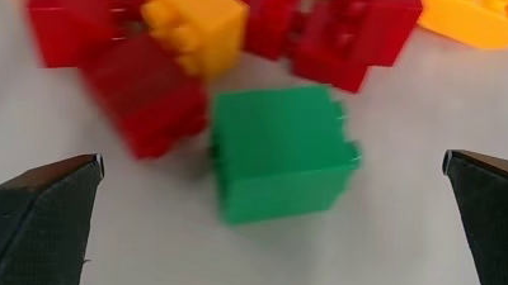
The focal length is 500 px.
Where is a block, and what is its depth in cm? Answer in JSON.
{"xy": [281, 151], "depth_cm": 14.3}
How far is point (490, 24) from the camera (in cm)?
20.3
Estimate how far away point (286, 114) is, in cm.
15.1
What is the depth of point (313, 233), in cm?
16.0
